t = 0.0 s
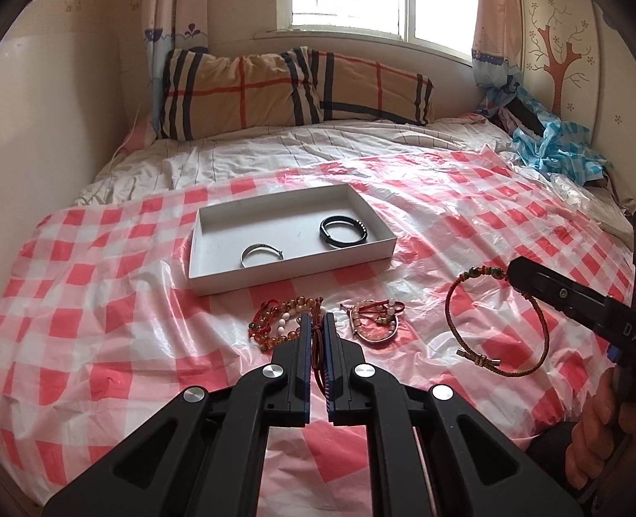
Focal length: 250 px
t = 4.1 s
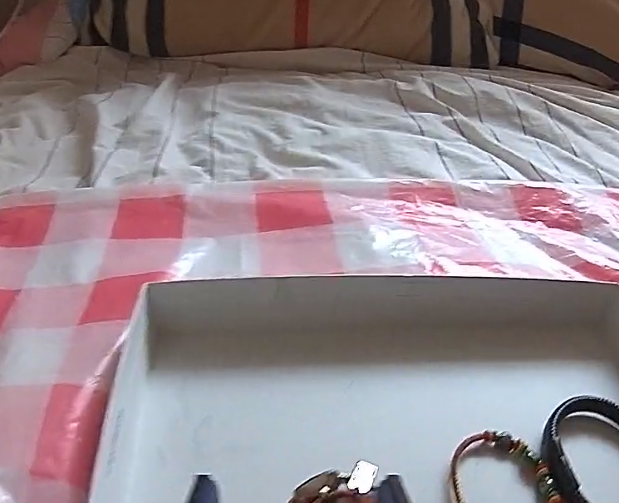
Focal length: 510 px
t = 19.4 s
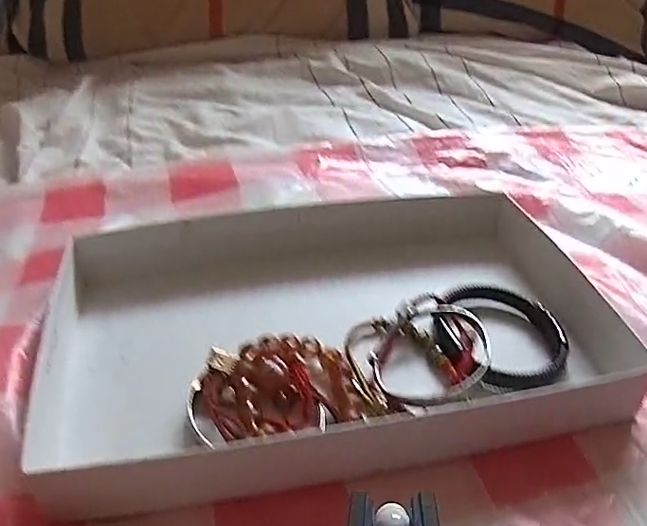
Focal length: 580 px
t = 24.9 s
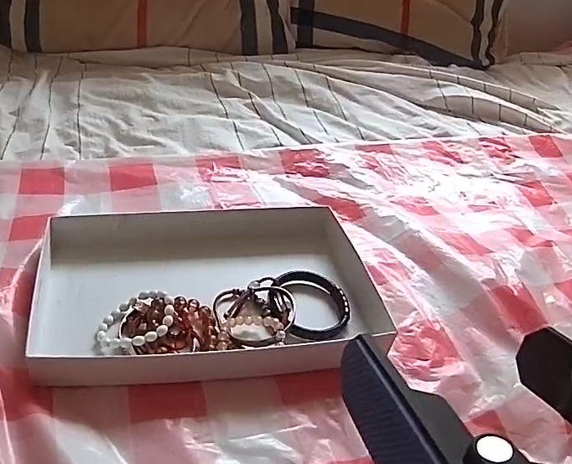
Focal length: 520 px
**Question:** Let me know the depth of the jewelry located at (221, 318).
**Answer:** 44.0cm

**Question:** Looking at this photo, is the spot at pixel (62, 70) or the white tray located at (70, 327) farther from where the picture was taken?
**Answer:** the spot at pixel (62, 70)

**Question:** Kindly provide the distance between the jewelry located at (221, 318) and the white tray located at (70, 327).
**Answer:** 13.0cm

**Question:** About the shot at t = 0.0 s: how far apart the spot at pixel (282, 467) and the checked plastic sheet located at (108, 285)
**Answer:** 35.1cm

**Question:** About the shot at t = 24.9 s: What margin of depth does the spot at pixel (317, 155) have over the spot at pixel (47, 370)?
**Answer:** 37.0cm

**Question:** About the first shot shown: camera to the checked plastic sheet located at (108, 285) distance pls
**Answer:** 29.2cm

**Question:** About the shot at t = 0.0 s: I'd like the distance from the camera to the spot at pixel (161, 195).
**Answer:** 52.4cm

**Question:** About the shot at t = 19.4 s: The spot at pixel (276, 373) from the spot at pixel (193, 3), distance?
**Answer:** 69.9cm

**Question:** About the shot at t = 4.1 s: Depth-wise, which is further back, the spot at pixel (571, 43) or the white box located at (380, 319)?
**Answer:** the spot at pixel (571, 43)

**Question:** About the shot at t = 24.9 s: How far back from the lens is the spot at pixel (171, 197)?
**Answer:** 58.9cm

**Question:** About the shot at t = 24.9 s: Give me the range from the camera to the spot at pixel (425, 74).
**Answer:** 96.9cm

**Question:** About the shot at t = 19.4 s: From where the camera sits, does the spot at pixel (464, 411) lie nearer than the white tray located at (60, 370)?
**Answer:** yes

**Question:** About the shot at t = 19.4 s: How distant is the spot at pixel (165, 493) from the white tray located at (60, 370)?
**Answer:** 10.2cm

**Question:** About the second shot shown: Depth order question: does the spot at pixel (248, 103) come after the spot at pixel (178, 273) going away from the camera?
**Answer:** yes

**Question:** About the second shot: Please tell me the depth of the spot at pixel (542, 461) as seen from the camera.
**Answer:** 21.2cm

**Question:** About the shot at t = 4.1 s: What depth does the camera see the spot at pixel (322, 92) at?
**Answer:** 64.1cm

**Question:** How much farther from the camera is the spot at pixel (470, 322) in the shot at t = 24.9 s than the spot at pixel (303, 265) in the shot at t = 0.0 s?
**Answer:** 13.2cm

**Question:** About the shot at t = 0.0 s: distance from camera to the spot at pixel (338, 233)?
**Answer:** 41.3cm

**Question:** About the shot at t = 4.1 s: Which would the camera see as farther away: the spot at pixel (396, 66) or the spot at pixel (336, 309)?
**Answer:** the spot at pixel (396, 66)

